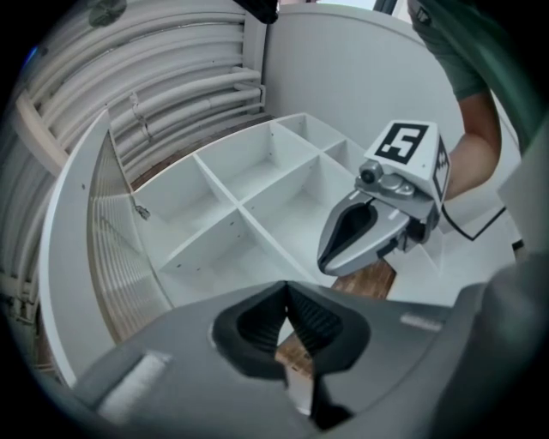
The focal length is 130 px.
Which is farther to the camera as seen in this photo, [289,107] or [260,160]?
[289,107]

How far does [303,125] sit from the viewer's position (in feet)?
2.550

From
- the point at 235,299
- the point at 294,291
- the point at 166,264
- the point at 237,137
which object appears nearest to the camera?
the point at 235,299

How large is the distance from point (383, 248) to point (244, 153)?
73.1 centimetres

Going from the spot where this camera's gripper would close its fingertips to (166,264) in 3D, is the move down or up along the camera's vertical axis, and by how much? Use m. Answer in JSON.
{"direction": "down", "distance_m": 0.053}

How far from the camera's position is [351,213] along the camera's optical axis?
0.154 metres

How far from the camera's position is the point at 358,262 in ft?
0.374

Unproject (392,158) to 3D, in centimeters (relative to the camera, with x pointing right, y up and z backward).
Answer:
(12.5, 6.7, -10.7)

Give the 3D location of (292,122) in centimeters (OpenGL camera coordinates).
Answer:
(8.5, 60.5, -69.4)

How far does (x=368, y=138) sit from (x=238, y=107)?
1.199m

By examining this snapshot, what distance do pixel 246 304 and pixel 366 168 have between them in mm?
180

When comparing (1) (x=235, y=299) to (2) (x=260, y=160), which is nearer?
(1) (x=235, y=299)

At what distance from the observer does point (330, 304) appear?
6.6 centimetres

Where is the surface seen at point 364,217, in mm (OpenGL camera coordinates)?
(113, 2, -151)

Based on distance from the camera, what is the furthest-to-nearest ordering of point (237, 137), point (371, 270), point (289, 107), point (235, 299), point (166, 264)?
point (289, 107) → point (371, 270) → point (237, 137) → point (166, 264) → point (235, 299)

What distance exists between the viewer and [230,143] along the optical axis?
0.550 meters

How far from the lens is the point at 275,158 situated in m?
0.757

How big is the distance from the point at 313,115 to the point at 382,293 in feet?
4.908

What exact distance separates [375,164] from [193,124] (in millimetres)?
1324

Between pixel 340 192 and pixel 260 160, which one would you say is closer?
pixel 340 192

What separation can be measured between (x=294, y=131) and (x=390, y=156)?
0.843 metres

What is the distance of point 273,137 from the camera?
0.679m

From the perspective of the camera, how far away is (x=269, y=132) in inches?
25.85

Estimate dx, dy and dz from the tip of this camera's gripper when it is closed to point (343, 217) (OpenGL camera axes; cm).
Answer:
(7.5, 5.5, -4.5)

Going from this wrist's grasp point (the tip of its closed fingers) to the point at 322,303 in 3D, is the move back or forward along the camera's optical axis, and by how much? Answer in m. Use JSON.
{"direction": "back", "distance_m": 0.041}

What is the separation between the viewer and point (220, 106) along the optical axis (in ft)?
2.866

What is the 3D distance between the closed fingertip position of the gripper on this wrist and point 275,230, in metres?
0.481
